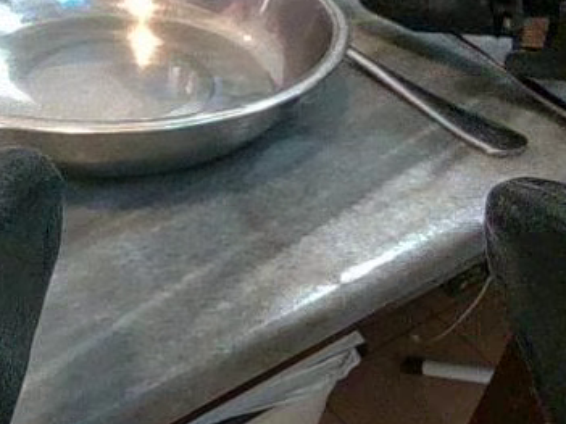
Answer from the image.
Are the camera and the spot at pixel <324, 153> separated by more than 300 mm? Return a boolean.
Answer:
false
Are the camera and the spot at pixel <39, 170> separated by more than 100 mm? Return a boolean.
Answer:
false
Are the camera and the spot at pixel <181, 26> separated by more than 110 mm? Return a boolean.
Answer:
true
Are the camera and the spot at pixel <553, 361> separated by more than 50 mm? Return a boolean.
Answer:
true
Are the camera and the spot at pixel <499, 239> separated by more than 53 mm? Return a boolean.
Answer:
true
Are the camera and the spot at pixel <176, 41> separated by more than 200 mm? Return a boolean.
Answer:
true
